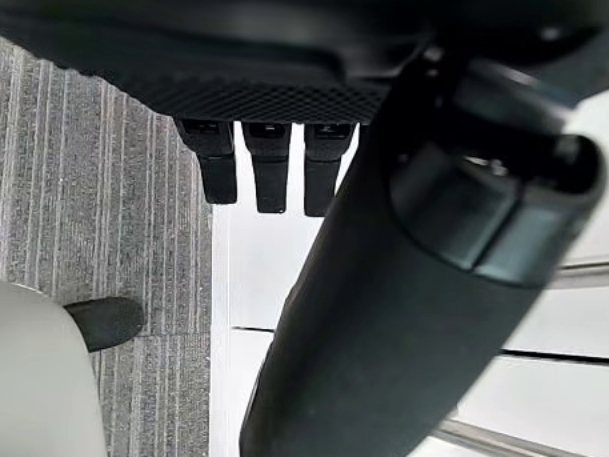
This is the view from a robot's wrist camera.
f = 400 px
The segment joining the surface at (429, 200) and the surface at (141, 311) has a length of 60.0 cm.
The distance between the camera and the surface at (13, 116) comes out to 55.7 cm.
The surface at (192, 440) appears at a camera distance of 58.3 cm.
From the camera's viewpoint, the closer of the surface at (429, 200) and the surface at (95, 139) is the surface at (429, 200).
The camera depth at the surface at (128, 119) is 62.3 cm.
In camera coordinates, the surface at (141, 311) has a depth of 57.6 cm.
The estimated depth of the surface at (183, 227) from the camera is 63.0 cm.
